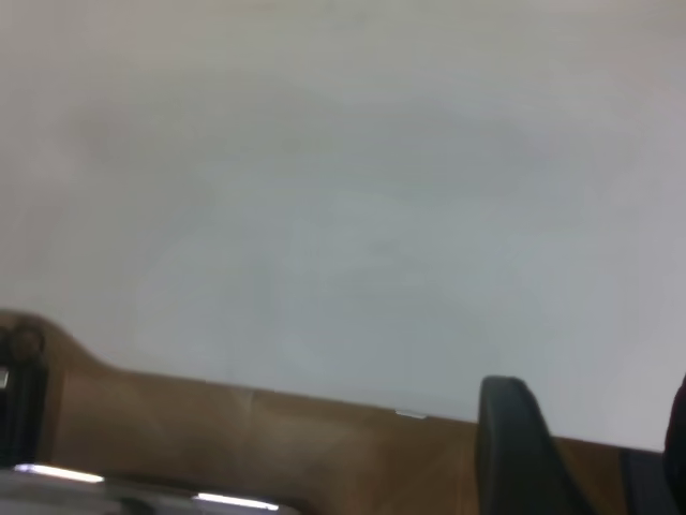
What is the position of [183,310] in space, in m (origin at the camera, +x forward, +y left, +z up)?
(0.404, 0.095, -0.029)

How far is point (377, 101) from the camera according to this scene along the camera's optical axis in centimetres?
43.5

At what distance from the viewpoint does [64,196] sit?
41.8 centimetres

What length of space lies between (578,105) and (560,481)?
39.3 cm

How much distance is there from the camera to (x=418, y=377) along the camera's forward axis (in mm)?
397

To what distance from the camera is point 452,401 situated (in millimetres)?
394

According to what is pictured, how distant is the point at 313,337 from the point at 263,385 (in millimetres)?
42

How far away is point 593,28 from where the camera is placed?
0.448 m

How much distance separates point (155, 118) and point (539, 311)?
0.904ft

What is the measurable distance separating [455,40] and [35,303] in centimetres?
32.0

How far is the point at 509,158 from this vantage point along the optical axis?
428 mm

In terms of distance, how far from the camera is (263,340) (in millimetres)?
400

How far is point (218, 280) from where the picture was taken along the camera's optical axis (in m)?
0.408

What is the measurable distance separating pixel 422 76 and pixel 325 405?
0.225m

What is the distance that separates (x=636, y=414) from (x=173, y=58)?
14.57 inches

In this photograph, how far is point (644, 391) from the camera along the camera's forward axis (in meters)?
0.396

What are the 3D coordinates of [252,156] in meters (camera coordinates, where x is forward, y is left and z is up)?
(0.426, 0.055, 0.070)

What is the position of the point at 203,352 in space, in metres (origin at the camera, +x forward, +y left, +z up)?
(0.398, 0.082, -0.055)
